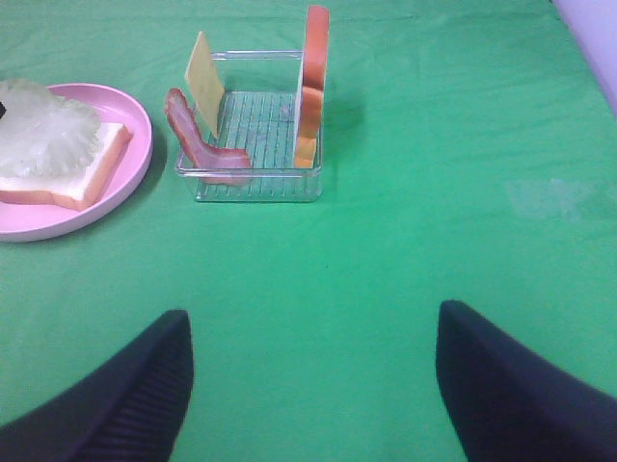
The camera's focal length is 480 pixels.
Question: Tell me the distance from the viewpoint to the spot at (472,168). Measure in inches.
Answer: 19.0 in

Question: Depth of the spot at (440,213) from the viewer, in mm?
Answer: 450 mm

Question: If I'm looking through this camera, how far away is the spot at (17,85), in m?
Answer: 0.475 m

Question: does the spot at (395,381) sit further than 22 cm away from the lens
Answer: yep

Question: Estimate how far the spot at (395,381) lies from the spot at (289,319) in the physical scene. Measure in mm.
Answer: 93 mm

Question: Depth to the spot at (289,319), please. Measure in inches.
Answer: 15.2 in

